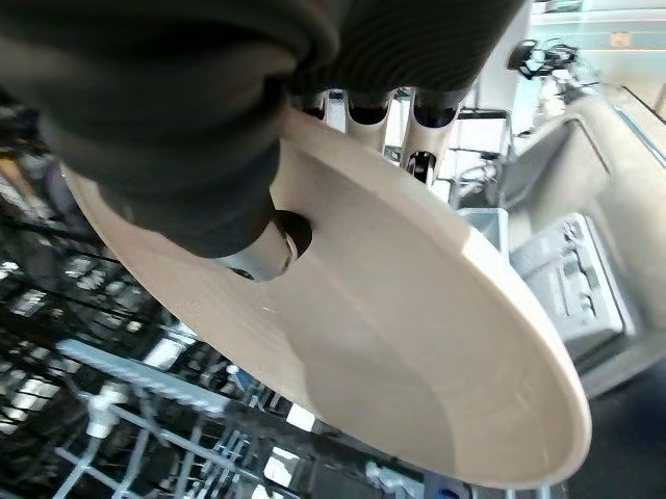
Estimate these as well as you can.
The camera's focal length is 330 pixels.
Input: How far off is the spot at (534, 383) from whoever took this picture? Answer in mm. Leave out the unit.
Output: 110
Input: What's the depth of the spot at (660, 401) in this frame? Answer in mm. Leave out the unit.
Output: 204
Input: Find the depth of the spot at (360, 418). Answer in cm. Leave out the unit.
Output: 20.5
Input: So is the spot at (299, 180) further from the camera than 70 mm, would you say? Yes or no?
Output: yes
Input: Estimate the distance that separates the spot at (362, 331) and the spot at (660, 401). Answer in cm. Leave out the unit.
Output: 20.7
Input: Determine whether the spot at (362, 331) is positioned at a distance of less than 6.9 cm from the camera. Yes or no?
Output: no
